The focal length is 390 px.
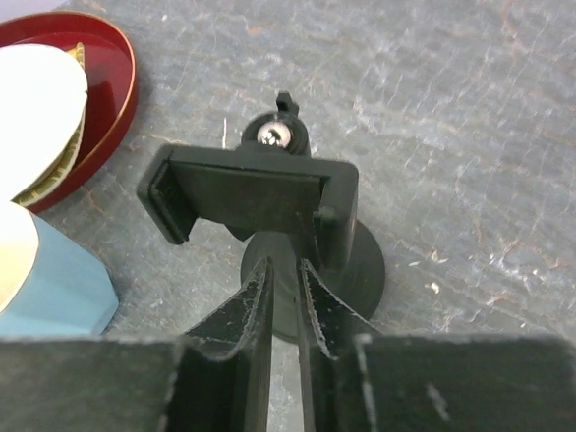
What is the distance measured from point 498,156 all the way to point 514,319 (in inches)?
5.56

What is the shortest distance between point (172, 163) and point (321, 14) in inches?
15.40

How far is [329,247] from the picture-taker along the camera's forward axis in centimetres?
12.5

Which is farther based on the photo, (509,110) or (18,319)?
(509,110)

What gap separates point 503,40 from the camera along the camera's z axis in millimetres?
390

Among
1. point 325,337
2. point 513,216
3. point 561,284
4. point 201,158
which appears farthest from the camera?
point 513,216

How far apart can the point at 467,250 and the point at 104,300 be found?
280 millimetres

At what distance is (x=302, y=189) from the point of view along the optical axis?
0.411ft

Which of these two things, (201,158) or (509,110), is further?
(509,110)

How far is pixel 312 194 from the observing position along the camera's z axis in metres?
0.126

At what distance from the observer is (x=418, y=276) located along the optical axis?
294 millimetres

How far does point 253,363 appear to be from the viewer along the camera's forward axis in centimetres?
7.3

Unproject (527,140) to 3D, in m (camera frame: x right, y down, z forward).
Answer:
(0.211, -0.066, 0.334)

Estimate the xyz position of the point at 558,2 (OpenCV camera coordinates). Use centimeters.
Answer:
(28.9, -22.8, 40.4)

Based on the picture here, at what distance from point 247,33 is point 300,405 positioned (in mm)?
396

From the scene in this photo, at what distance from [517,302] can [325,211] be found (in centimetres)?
23.2

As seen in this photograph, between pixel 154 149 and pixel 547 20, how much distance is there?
0.428 m

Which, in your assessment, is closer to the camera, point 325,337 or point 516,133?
point 325,337

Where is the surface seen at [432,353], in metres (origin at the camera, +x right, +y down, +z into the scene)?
(0.013, 0.012, 0.034)

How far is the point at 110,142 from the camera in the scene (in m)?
0.380

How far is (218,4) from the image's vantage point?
0.483 meters

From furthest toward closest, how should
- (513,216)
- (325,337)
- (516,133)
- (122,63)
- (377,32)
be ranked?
1. (122,63)
2. (377,32)
3. (516,133)
4. (513,216)
5. (325,337)

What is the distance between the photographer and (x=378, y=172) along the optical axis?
34.1cm
